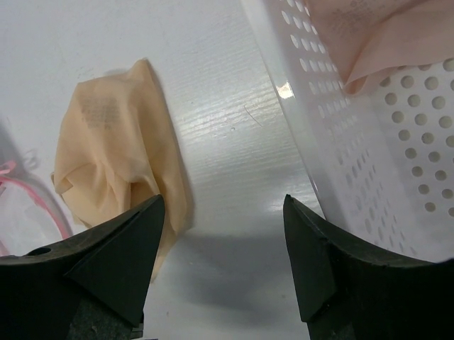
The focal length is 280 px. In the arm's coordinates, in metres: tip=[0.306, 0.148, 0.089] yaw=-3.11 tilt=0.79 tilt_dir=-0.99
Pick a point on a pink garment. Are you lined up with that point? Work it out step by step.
Pink garment: pixel (371, 37)
Going straight down, the gripper lands at: (273, 172)
Gap right in the image: about 0.060 m
Gap up in the image: about 0.090 m
Image right, in the arm's axes = (cos(yaw), sin(yaw)) = (cos(-3.11), sin(-3.11)) = (-1.000, -0.032)
Image up, in the arm's axes = (-sin(yaw), cos(yaw)) = (0.032, -1.000)
Move = gap right * image right + gap up * image up = 0.060 * (-1.000, -0.032) + 0.090 * (0.032, -1.000) = (-0.057, -0.092) m
New position = tip + move = (0.306, 0.148) + (-0.057, -0.092) = (0.249, 0.056) m
Distance to move = sqrt((-0.057)^2 + (-0.092)^2) = 0.108 m
Lined up (within 0.02 m)? 0.108 >= 0.02, so no
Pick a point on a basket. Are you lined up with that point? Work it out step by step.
Basket: pixel (377, 151)
Going straight down, the gripper lands at: (273, 172)
Gap right in the image: about 0.070 m
Gap up in the image: about 0.023 m
Image right, in the arm's axes = (cos(yaw), sin(yaw)) = (cos(-3.11), sin(-3.11)) = (-1.000, -0.032)
Image up, in the arm's axes = (-sin(yaw), cos(yaw)) = (0.032, -1.000)
Move = gap right * image right + gap up * image up = 0.070 * (-1.000, -0.032) + 0.023 * (0.032, -1.000) = (-0.069, -0.025) m
New position = tip + move = (0.306, 0.148) + (-0.069, -0.025) = (0.237, 0.123) m
Distance to move = sqrt((-0.069)^2 + (-0.025)^2) = 0.073 m
Lined up (within 0.02 m)? 0.073 >= 0.02, so no
